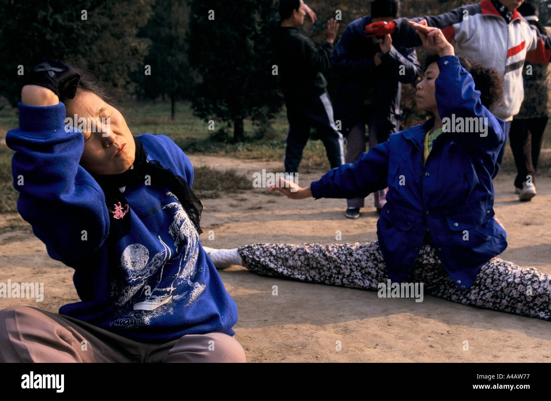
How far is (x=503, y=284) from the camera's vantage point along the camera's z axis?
3223mm

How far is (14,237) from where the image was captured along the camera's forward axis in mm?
5023

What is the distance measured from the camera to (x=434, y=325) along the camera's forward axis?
3119 mm

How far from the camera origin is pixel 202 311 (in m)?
2.26

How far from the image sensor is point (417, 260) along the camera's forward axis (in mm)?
3393

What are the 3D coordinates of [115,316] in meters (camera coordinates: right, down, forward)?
(-0.62, 0.45, 2.18)

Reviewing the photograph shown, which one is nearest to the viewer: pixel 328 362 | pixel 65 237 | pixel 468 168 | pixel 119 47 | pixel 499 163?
pixel 65 237

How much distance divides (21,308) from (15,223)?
3.88m

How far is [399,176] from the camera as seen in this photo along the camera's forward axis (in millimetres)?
3434

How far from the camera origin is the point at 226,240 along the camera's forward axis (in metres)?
4.89

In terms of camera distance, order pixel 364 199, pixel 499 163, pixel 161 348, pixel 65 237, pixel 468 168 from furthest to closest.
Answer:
pixel 364 199, pixel 499 163, pixel 468 168, pixel 161 348, pixel 65 237

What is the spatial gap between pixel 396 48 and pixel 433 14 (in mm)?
7780

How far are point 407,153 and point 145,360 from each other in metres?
2.05

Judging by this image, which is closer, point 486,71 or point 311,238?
point 486,71

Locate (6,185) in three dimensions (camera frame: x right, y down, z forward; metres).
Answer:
(-3.50, -0.20, 7.27)

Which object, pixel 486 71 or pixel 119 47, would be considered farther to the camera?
pixel 119 47

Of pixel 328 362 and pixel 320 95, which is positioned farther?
pixel 320 95

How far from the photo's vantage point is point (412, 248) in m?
3.37

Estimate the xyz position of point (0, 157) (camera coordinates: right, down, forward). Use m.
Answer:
(-5.22, -0.81, 10.62)

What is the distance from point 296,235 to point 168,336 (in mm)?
2922

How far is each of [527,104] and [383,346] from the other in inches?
185

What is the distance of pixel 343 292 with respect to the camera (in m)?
3.68

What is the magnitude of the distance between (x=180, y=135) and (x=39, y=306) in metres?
12.0
